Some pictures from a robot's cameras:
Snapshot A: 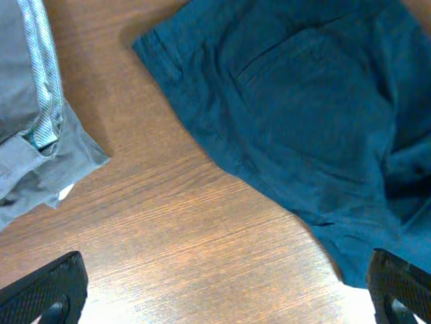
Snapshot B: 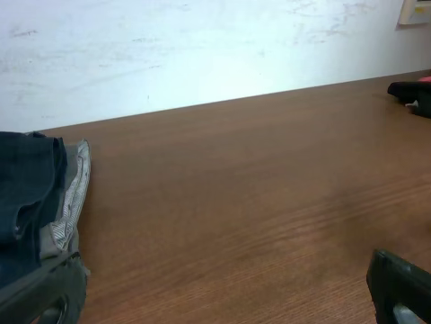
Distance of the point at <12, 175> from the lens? 342 millimeters
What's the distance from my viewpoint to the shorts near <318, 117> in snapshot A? 307 millimeters
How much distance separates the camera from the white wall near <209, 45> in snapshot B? 606 millimeters
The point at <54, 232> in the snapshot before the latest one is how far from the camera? 319 millimeters
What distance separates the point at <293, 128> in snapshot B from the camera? 561 millimeters
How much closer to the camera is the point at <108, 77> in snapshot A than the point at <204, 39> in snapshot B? 287 millimeters
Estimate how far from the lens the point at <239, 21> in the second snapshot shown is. 603 millimeters
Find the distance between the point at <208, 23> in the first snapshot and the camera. 305 millimeters
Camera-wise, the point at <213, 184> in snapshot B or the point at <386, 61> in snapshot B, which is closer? the point at <213, 184> in snapshot B
